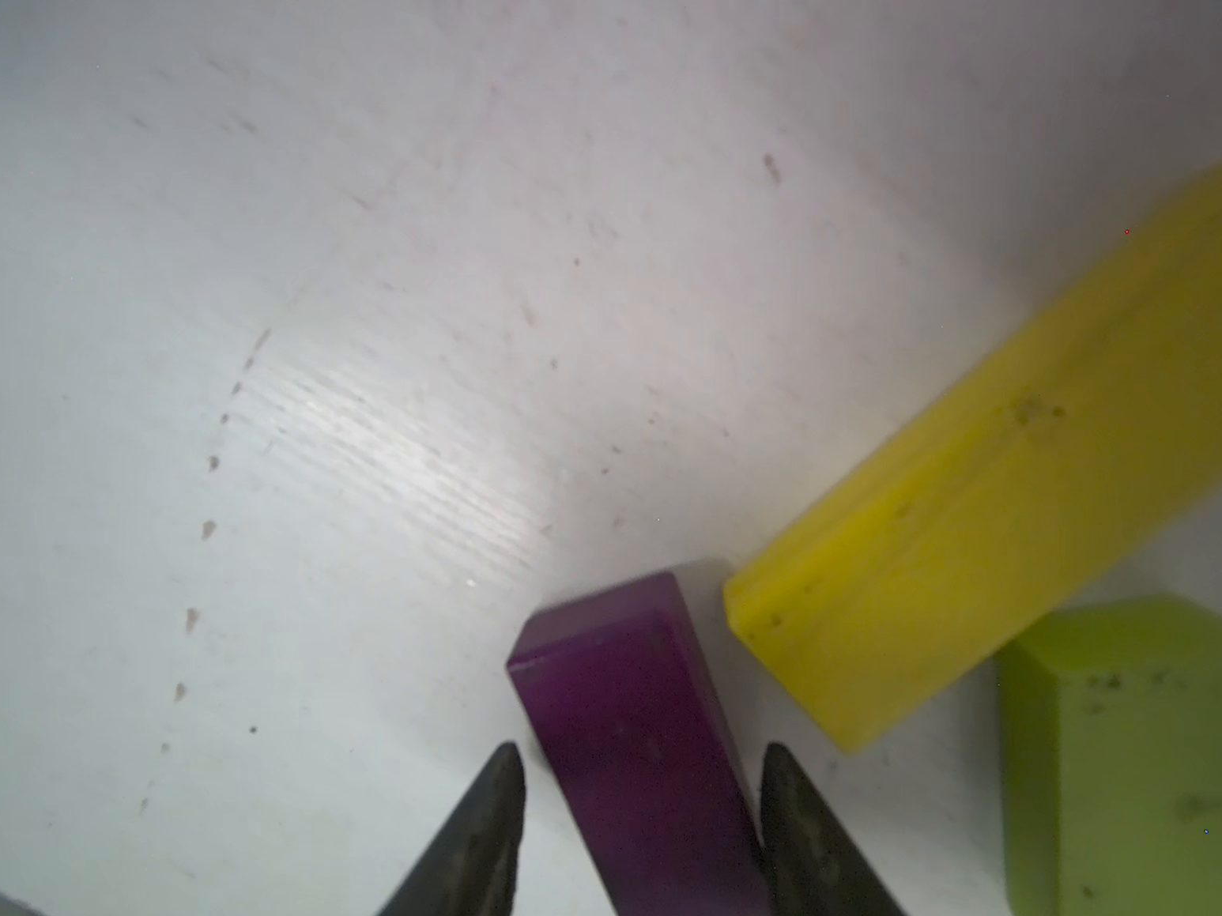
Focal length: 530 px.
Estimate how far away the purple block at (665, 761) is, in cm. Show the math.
Physical size: about 2.8 cm
Endpoints: (564, 796), (732, 739)
Apparent size = sqrt((732 - 564)^2 + (796 - 739)^2) = 177 px
Depth = focal length * physical size / apparent size = 530 * 2.8 / 177 = 8.4 cm
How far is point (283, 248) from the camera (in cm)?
8.3
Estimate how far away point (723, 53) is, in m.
0.074
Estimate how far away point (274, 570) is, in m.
0.097
